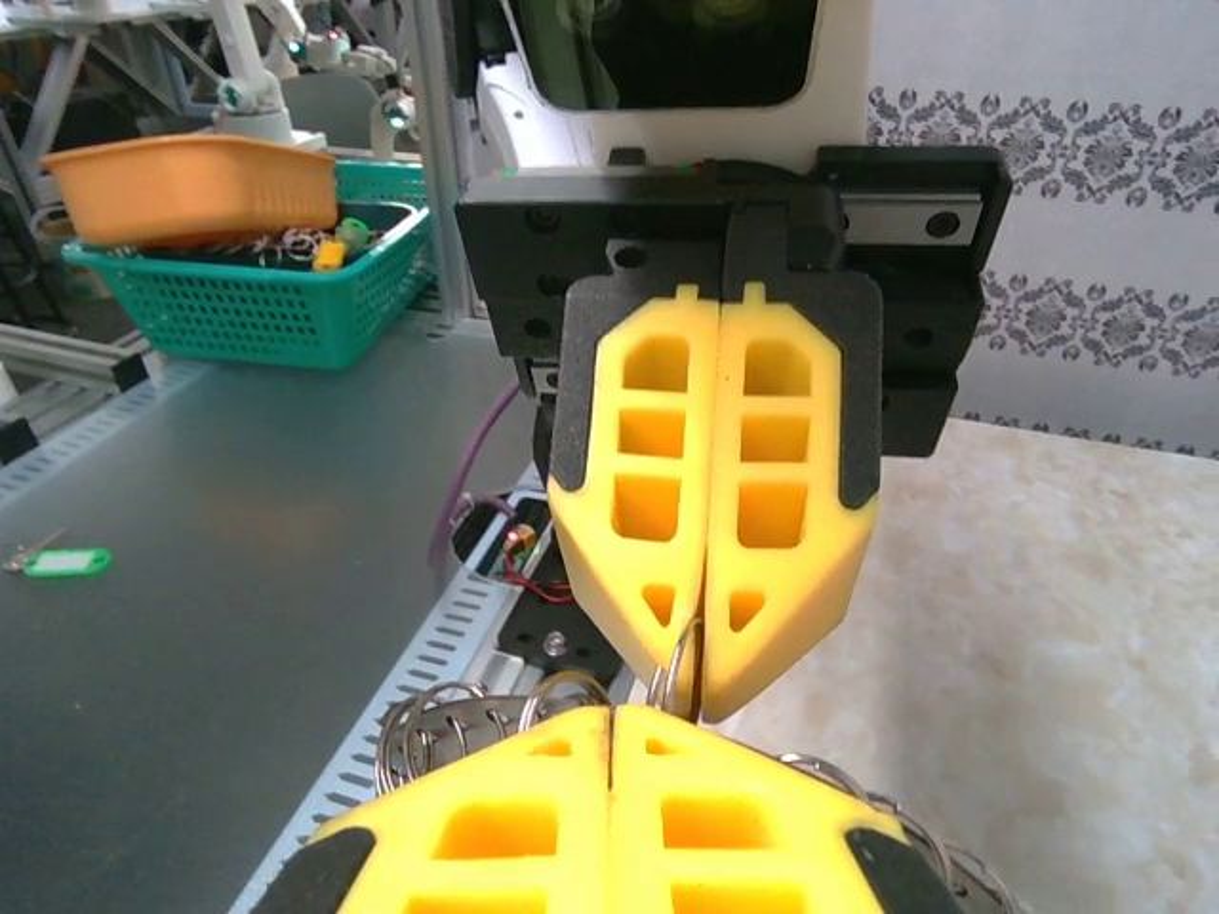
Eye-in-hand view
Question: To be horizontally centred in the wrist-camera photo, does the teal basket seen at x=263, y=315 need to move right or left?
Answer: Right.

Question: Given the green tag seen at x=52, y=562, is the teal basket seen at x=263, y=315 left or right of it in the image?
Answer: Right.

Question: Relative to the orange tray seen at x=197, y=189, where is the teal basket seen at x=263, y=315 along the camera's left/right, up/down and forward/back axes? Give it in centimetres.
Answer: 2.6 cm right, 8.7 cm down and 5.8 cm forward.

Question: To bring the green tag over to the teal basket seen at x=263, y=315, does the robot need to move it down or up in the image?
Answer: Up.

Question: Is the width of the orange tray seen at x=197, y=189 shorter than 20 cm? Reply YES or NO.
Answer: YES.

